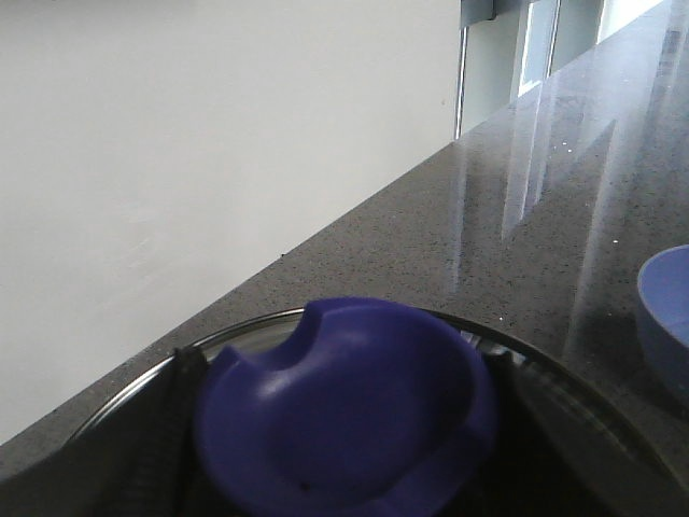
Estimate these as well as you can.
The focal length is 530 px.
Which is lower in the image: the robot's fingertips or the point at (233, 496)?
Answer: the point at (233, 496)
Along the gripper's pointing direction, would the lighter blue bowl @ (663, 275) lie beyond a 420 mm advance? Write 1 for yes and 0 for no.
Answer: 0
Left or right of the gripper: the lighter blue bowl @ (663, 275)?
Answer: right
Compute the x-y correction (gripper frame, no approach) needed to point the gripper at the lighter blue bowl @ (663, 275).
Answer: 214 mm to the right; 76 mm down
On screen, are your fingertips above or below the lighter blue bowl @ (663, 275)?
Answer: below
